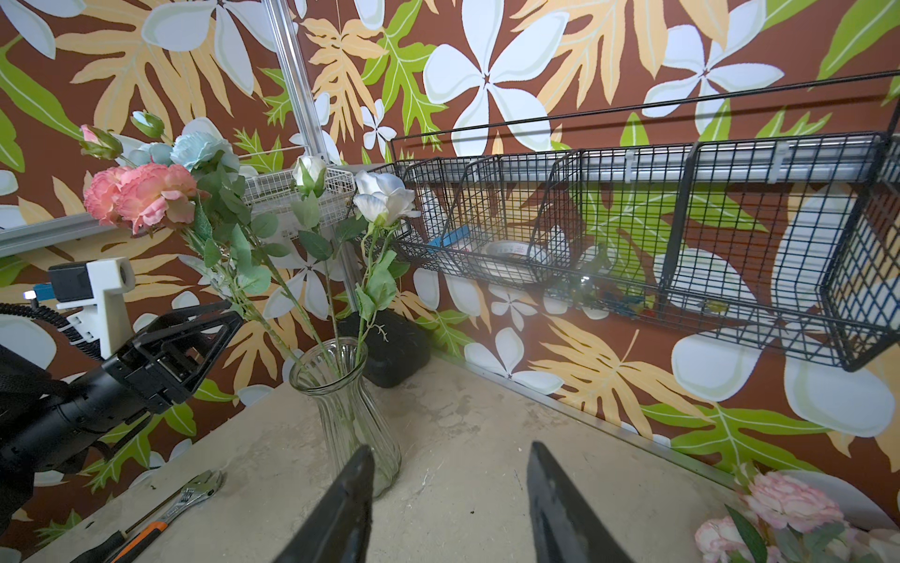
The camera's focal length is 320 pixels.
Input: To tow the pink rose near (783, 499) further from the centre of the photo, which side of it should the rope be tied to, left or right?
Output: right
Input: Reading the camera's view from left to right, is the gripper reached after the vase near (354, 425)?
Output: yes
Input: To grab the pink rose near (783, 499) from the side while staying clear of the vase near (354, 425), approach from its left or right side, camera's view?
Output: right
